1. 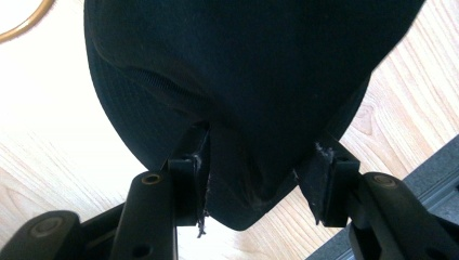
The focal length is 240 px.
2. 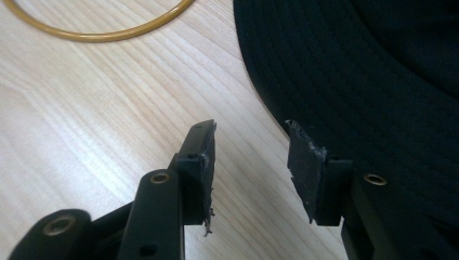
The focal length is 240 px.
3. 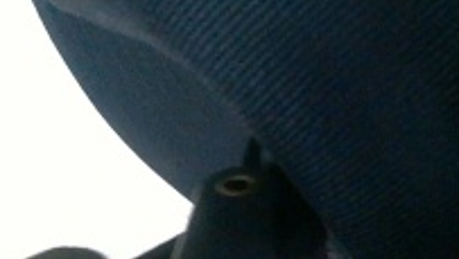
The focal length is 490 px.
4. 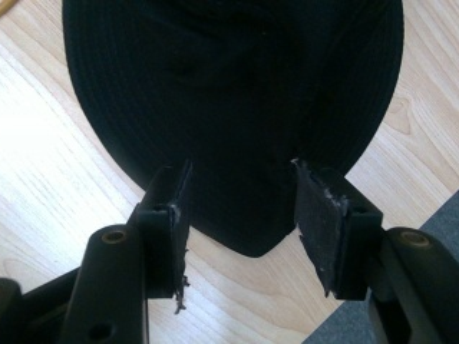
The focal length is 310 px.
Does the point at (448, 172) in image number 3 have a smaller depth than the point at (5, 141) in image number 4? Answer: yes
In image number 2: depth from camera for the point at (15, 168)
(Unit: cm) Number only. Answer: 13.4
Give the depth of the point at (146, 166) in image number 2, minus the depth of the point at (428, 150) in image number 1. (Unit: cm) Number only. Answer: -10.1
